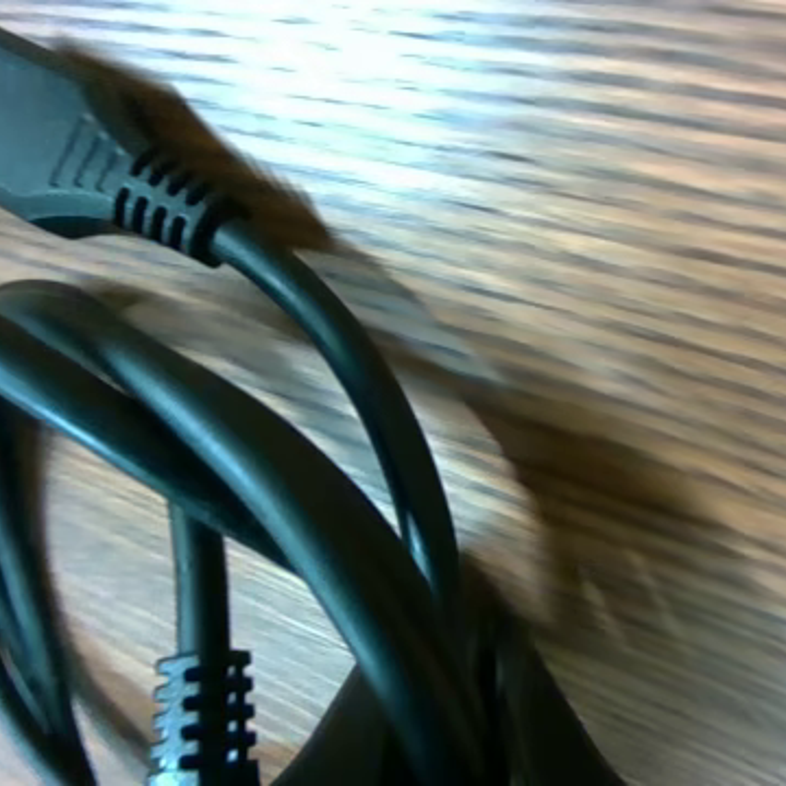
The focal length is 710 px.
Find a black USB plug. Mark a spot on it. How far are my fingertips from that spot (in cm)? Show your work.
Where the fingertips would meet: at (456, 651), depth ~ 9.5 cm
Black USB plug: at (36, 138), depth ~ 8.9 cm
Forward = object depth - fingertip depth = 8.9 - 9.5 = -0.6 cm
Right of the fingertips ~ -5.3 cm
Down from the fingertips ~ -6.7 cm
Straight-line distance = sqrt(forward**2 + right**2 + down**2) = sqrt((-0.6)**2 + (-5.3)**2 + (-6.7)**2) = 8.6 cm
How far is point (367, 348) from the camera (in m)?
0.08
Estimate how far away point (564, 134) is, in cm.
7.1
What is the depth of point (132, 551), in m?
0.12
